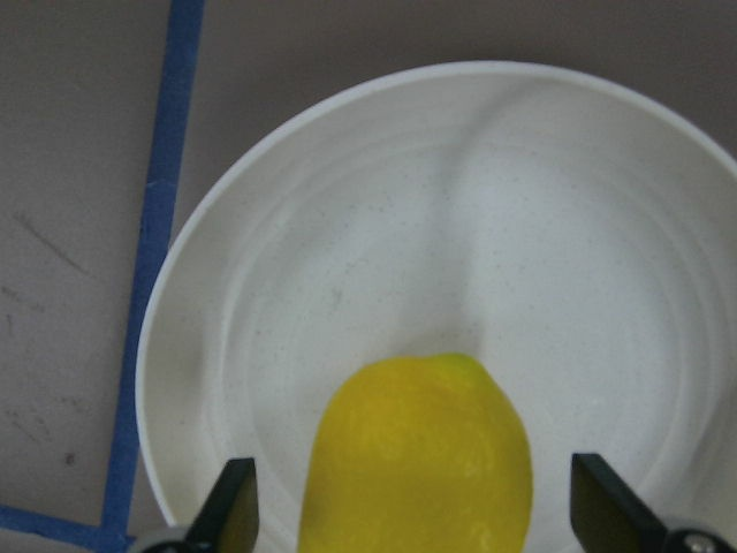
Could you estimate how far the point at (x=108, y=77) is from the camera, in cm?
15.1cm from the camera.
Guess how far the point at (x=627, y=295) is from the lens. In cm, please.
About 15.5cm.
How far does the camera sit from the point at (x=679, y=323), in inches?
Depth: 6.1in.
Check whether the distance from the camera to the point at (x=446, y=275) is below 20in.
yes
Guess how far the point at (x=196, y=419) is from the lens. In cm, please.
Looks like 15.6cm.
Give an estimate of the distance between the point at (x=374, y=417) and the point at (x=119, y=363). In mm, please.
I'd say 88mm.
